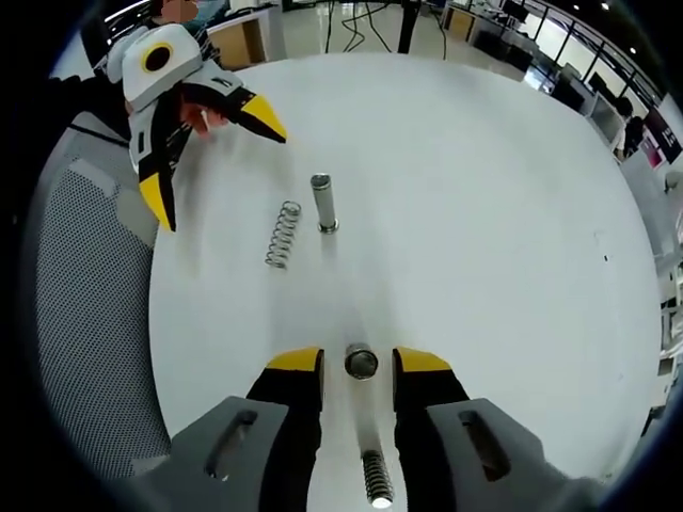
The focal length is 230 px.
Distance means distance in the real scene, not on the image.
Q1. Please give distance of the point at x=344, y=304 from the point at x=163, y=187. Tell me briefly.
A1. Roughly 0.164 m.

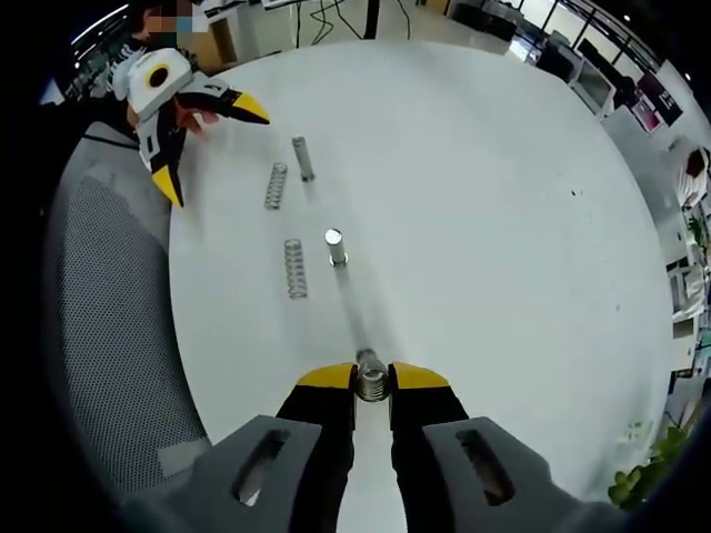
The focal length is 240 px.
Q2. Please give distance of the point at x=262, y=298 from the point at x=264, y=210. Tell me briefly.
A2. Roughly 0.091 m.

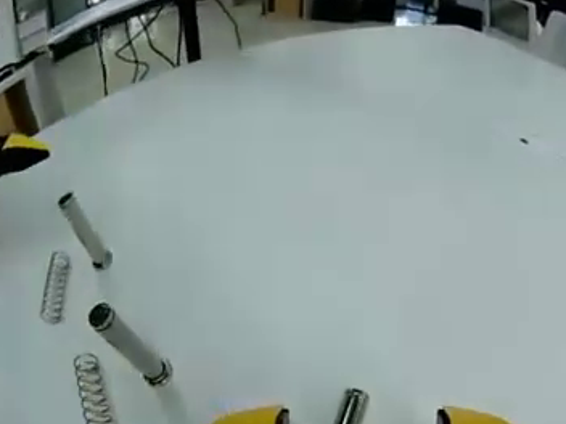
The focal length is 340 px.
Q3. Please give distance of the point at x=235, y=203 from the point at x=148, y=288. Tell me briefly.
A3. Roughly 0.089 m.

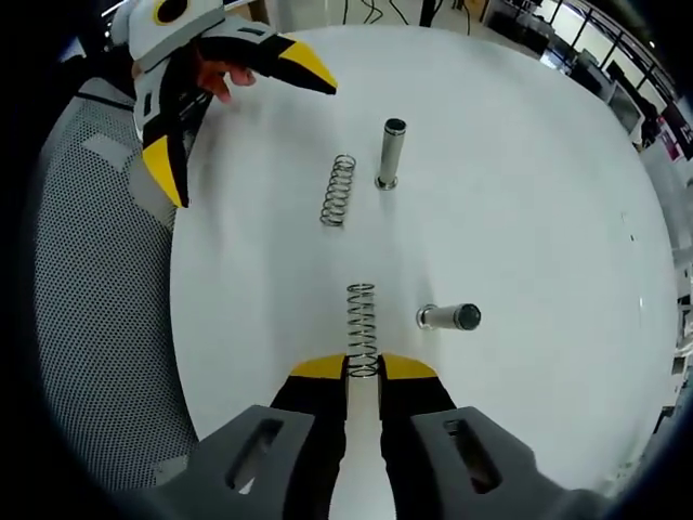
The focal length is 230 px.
Q4. Please give distance of the point at x=218, y=272 from the point at x=303, y=276. Tell me briefly.
A4. Roughly 0.067 m.

